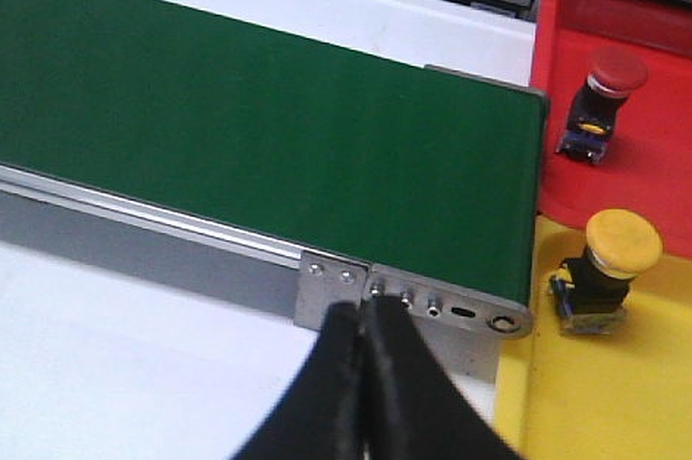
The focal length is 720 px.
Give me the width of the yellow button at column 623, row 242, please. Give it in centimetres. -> 3.6 cm, roughly.
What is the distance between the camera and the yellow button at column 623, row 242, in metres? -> The yellow button at column 623, row 242 sits about 0.360 m away.
